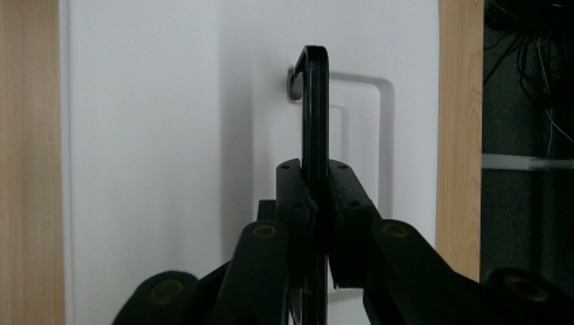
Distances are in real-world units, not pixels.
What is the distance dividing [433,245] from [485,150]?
1135 millimetres

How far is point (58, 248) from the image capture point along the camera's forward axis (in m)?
0.236

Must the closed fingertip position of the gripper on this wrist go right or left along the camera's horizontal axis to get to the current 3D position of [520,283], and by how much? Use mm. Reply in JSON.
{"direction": "right", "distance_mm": 36}

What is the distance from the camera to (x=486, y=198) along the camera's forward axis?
1.279 meters

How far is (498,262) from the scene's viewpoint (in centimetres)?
131.7

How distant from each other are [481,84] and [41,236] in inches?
20.29

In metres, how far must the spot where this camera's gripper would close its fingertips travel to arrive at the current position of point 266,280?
0.060

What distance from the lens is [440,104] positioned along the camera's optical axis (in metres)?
0.370

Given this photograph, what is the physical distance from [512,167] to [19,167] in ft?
5.297

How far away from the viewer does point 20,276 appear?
0.228 m

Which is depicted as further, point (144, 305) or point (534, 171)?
point (534, 171)

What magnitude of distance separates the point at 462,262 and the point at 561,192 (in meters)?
1.551

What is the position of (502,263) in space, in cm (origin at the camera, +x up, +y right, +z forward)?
(-45.6, 98.9, 132.7)

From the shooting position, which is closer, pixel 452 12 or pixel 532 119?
pixel 452 12

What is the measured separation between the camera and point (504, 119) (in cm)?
130.5

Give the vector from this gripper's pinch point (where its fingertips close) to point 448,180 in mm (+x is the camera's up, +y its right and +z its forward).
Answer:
(-14, 202, 267)

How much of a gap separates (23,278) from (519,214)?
1.716 metres

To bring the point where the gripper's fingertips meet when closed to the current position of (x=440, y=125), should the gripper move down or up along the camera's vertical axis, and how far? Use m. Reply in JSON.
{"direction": "up", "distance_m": 0.057}

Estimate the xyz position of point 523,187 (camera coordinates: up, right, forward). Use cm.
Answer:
(-11.3, 110.5, 135.5)

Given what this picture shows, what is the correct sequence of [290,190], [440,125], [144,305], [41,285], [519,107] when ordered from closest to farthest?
[144,305] → [290,190] → [41,285] → [440,125] → [519,107]

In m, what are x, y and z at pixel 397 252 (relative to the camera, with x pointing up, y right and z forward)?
(-0.019, 0.024, 0.063)

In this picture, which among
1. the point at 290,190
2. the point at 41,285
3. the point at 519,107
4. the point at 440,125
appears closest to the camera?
the point at 290,190

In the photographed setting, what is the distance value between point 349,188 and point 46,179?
0.254 m

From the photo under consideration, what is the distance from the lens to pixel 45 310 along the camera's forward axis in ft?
0.767

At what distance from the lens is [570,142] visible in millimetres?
1414

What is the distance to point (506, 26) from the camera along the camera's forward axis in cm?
127.7
